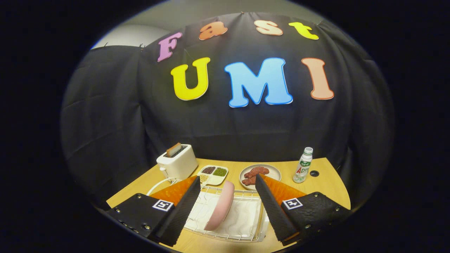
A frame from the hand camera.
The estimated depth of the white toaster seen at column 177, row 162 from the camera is 51.3 cm.
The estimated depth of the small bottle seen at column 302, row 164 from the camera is 37.3 cm.
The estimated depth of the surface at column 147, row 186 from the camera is 46.7 cm.
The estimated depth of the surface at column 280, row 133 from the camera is 62.3 cm.
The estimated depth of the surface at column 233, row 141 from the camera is 72.8 cm.
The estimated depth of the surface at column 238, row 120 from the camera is 68.1 cm.
